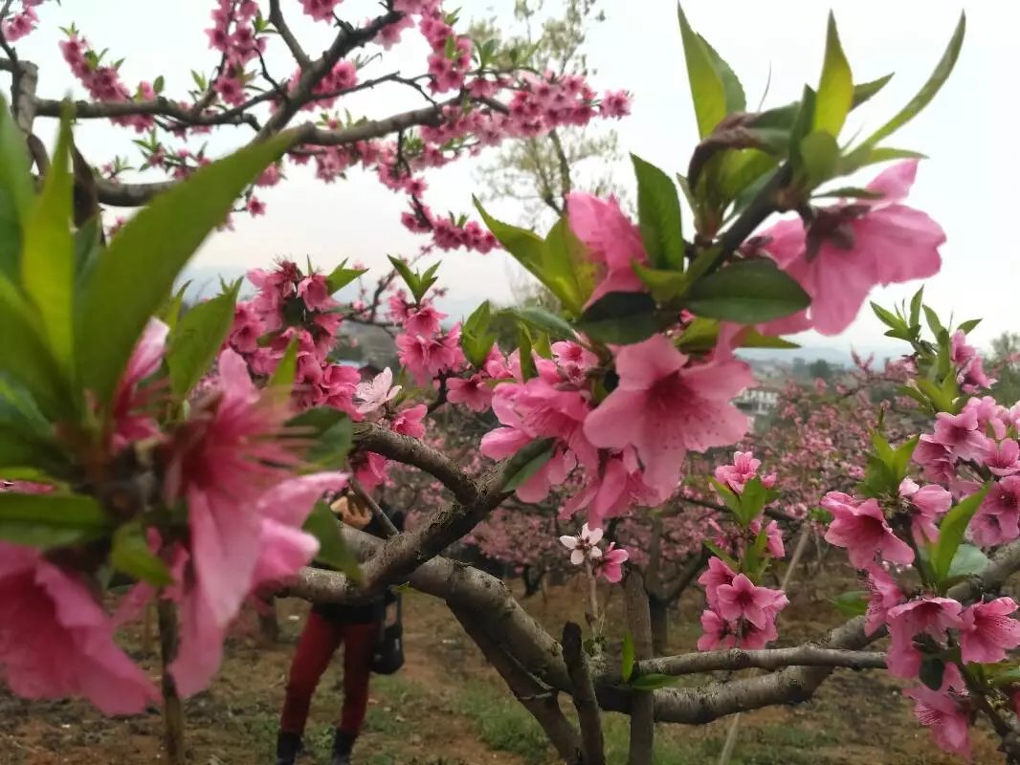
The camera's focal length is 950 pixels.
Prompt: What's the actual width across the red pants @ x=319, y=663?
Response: Just about 42.2 cm.

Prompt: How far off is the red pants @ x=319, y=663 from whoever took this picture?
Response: Maybe 489.5 cm.

